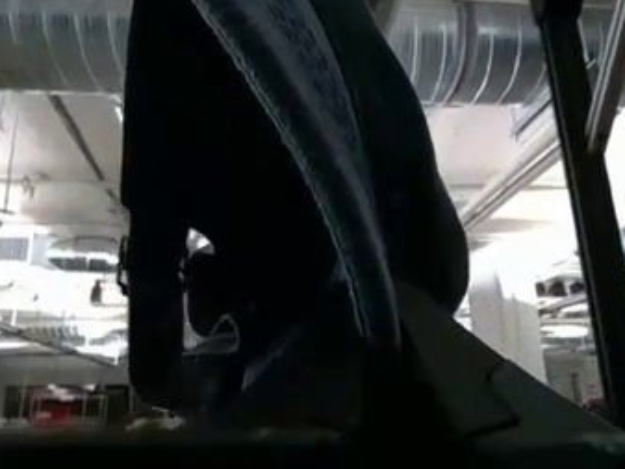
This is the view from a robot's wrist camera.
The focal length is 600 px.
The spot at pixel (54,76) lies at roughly 2.36 m from the camera.
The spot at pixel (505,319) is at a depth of 4.05 m.
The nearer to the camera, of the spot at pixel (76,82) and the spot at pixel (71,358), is the spot at pixel (76,82).
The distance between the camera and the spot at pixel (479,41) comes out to 2.35 m.
